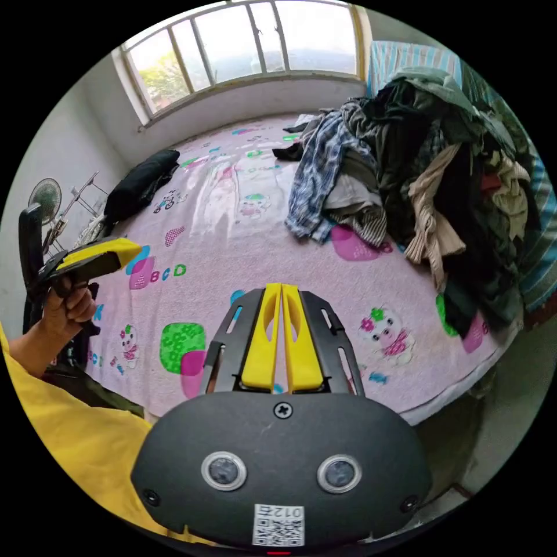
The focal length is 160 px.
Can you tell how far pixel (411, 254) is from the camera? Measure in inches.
12.3 in
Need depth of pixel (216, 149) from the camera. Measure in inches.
29.6 in
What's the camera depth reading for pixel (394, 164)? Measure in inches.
10.9 in
